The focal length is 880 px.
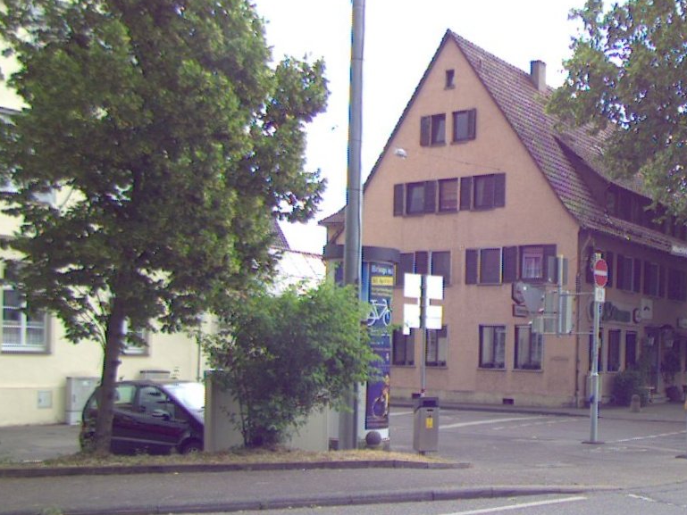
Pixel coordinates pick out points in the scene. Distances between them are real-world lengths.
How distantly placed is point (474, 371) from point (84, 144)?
24905mm

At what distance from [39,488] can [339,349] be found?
15.8ft

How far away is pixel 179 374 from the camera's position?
26490 millimetres

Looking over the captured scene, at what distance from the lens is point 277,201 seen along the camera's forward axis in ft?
39.4

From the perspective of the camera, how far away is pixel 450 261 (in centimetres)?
3532

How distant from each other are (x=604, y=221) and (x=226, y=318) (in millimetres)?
24109

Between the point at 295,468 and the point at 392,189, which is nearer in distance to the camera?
the point at 295,468

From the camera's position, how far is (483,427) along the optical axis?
21.4 metres

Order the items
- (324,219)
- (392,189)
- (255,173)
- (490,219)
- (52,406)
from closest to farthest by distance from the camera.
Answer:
(255,173) < (52,406) < (490,219) < (392,189) < (324,219)

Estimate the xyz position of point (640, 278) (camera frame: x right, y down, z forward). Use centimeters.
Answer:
(1255, 77, 3613)

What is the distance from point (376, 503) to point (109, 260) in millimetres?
4089

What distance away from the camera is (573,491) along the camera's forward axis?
10046mm

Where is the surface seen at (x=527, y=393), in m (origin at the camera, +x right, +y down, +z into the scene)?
(6.93, 4.84, 32.33)

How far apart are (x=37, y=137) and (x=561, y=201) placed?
2419cm

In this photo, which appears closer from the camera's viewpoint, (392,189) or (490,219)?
(490,219)

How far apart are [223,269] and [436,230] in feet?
81.1

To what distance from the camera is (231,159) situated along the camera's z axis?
11769 millimetres

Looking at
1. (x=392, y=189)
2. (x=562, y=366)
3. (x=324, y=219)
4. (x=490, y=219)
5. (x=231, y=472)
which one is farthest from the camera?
(x=324, y=219)

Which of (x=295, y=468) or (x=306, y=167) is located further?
(x=306, y=167)

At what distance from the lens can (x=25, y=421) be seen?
2290 cm

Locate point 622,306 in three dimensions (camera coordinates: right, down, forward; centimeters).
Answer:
(1124, 181, 3440)

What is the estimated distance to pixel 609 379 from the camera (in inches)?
1330

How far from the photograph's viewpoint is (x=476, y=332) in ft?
113
